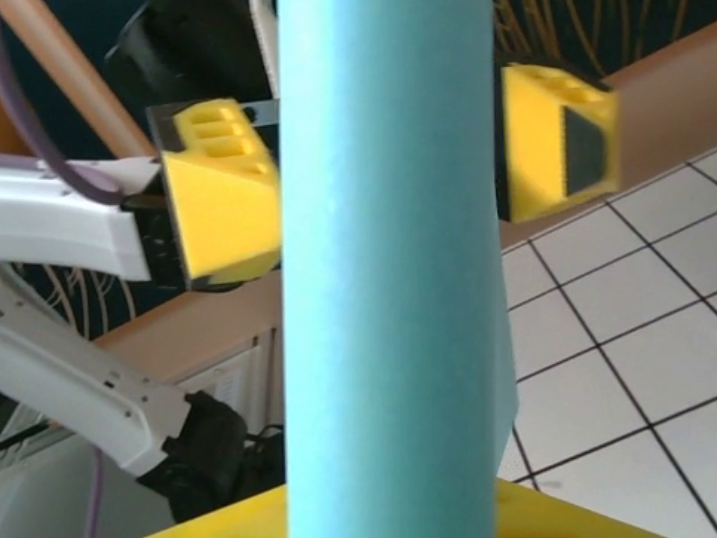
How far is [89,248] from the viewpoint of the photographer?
33.2 cm

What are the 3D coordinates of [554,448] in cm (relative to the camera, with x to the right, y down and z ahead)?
(16.1, 14.7, 47.1)

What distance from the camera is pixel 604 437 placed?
0.456 m

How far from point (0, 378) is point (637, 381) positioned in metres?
0.496

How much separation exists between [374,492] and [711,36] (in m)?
0.798

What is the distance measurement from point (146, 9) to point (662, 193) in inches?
22.98

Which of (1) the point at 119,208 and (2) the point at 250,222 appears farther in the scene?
(1) the point at 119,208

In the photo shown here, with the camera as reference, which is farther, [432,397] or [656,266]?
[656,266]

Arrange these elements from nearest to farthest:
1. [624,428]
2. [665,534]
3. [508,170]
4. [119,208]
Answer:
[508,170] → [119,208] → [665,534] → [624,428]

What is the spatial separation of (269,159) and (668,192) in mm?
617

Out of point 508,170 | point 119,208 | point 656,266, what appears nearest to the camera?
point 508,170

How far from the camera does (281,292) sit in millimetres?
806

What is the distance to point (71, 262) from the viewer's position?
34.1cm

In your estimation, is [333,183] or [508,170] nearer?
[333,183]

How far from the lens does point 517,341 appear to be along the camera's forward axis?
1.917 ft

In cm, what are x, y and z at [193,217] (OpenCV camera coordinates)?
(-4.3, -1.3, 15.5)

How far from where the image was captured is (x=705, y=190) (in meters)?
0.616

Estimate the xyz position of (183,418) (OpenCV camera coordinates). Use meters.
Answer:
(-0.147, 0.126, 0.496)

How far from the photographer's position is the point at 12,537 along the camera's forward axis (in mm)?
766

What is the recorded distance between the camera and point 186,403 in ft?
1.656

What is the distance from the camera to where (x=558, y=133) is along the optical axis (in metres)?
0.184

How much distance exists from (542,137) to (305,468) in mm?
170

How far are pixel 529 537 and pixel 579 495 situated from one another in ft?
1.356
